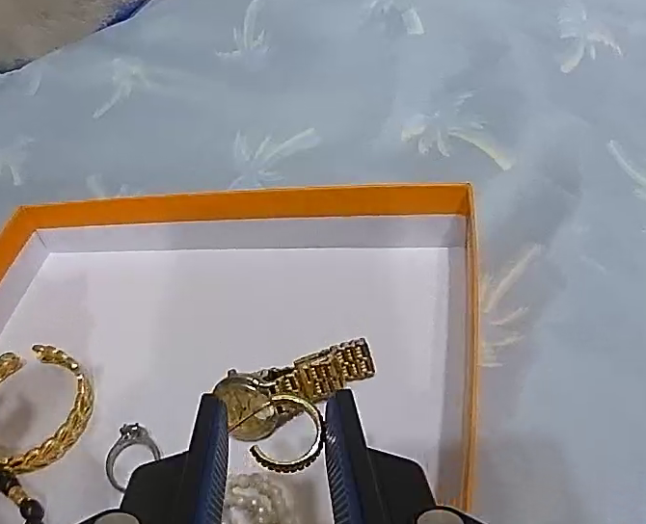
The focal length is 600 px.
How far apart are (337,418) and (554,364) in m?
0.103

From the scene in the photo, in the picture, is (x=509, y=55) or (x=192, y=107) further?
(x=192, y=107)

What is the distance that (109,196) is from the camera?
29.6cm

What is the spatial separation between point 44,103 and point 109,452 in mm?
264

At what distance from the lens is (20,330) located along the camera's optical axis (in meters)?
0.241

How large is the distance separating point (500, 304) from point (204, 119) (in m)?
0.182

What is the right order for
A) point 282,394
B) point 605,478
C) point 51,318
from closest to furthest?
point 605,478 → point 282,394 → point 51,318

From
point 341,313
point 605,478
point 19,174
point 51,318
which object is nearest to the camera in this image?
point 605,478

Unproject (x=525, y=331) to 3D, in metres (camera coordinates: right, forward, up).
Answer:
(0.069, 0.195, -0.024)

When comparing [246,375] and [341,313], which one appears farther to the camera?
[341,313]

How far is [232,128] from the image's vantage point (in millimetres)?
295

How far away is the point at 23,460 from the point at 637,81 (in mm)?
308

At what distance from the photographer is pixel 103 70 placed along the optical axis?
0.352m

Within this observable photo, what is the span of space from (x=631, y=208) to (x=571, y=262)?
0.039 m

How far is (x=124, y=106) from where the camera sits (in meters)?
0.329

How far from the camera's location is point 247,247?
0.814 ft

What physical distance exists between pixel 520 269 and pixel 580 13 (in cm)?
16.0

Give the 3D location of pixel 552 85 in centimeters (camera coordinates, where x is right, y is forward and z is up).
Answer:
(10.8, 25.6, 8.2)

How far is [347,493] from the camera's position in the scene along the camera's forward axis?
9.1 centimetres

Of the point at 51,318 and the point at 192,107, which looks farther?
the point at 192,107

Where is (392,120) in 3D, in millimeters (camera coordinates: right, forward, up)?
(33, 269, 65)

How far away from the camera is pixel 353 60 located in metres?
0.288

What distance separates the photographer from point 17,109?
1.182 ft
